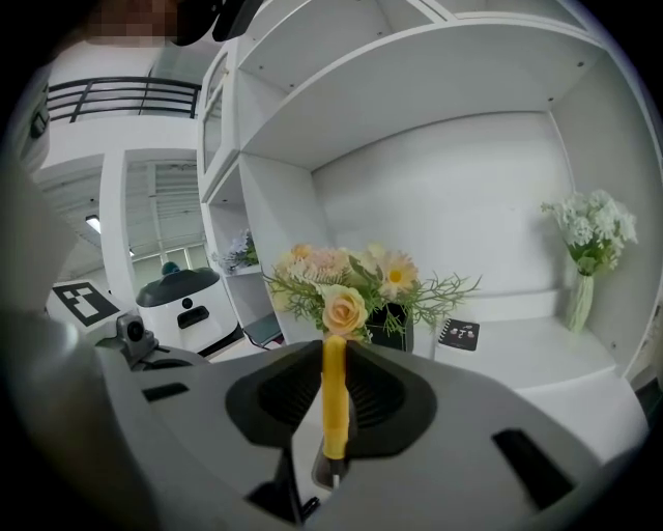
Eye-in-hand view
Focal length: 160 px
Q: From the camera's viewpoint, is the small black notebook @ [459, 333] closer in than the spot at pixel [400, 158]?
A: Yes
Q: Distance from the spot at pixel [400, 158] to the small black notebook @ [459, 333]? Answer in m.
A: 0.432
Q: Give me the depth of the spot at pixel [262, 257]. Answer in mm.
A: 306
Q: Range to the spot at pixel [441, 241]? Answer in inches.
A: 12.8
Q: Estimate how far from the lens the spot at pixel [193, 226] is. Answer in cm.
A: 396.7
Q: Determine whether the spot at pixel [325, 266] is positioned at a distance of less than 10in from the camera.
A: Yes
